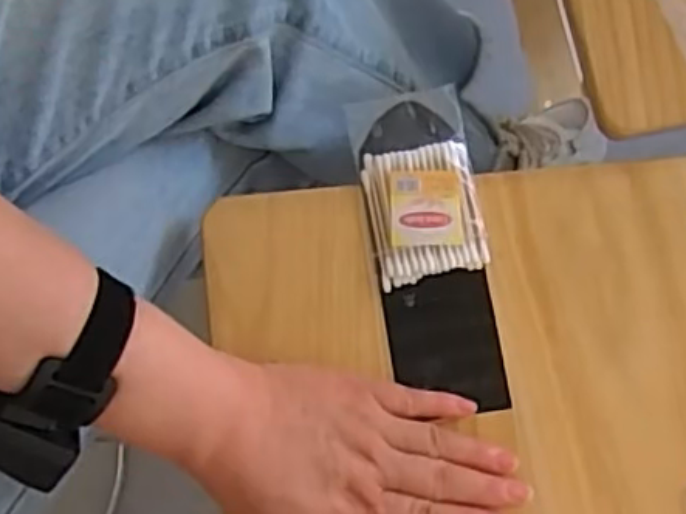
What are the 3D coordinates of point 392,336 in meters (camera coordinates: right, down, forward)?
(0.027, 0.043, 0.475)

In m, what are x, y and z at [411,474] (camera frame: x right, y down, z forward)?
(0.034, 0.108, 0.442)

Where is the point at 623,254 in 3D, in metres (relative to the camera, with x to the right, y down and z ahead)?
(0.156, -0.001, 0.488)

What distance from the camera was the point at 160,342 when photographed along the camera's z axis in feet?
1.31

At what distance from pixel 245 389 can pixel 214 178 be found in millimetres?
149

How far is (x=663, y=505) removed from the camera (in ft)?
1.50

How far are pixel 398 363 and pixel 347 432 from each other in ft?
0.17

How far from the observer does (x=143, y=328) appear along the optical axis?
1.299ft

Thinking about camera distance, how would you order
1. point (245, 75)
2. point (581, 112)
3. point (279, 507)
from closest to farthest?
point (279, 507)
point (245, 75)
point (581, 112)

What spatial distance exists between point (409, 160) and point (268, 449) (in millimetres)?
174

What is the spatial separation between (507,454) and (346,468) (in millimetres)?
87

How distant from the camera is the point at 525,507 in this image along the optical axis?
453mm

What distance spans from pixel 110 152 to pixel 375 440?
203mm

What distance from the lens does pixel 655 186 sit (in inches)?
19.34

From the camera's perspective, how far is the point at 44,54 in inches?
16.58

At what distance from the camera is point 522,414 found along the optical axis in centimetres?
46.9

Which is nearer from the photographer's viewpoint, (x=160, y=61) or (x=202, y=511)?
(x=160, y=61)

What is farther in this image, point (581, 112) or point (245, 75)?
point (581, 112)

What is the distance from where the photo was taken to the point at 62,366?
37.3 centimetres

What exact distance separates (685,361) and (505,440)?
10.9cm

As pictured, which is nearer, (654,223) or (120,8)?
(120,8)

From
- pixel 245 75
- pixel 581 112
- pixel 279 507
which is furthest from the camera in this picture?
pixel 581 112

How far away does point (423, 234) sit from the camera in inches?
18.90
